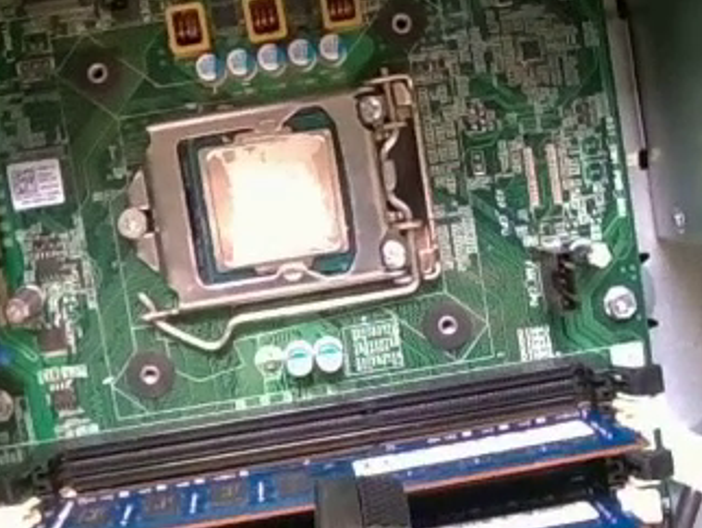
Input: The processor socket at (288, 208) length?
Output: 2.9 in.
Input: For a two-finger grasp, how wide is the processor socket at (288, 208)?
Output: 2.0 in.
Input: The processor socket at (288, 208) is how far from the camera?
Output: 8.2 in.
